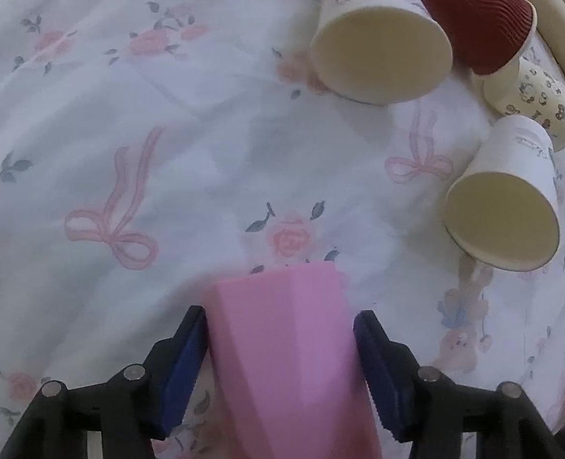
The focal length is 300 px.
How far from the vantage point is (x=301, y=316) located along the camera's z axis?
0.100 m

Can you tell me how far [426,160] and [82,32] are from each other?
0.219m

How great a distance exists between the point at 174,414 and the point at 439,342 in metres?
0.147

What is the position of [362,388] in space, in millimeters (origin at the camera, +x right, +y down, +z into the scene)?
(30, 58, 97)

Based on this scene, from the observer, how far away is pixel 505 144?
123 millimetres

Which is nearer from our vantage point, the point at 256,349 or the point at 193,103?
the point at 256,349

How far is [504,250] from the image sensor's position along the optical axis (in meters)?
0.137

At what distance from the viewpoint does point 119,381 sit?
0.068 m

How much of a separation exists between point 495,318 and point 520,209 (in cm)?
9.4

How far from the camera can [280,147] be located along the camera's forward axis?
0.462ft

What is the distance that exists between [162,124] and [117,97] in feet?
0.099

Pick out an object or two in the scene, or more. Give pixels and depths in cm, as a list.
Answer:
- floral bedsheet [83, 120]: 11.6 cm

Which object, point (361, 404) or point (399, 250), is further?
point (399, 250)

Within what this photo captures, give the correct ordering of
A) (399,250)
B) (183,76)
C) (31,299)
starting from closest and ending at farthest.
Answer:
1. (31,299)
2. (183,76)
3. (399,250)

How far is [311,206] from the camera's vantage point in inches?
5.62

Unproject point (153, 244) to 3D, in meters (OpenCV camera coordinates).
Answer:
(-0.056, 0.006, 0.123)

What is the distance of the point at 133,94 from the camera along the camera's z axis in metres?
0.124

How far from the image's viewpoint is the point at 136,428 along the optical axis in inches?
2.09
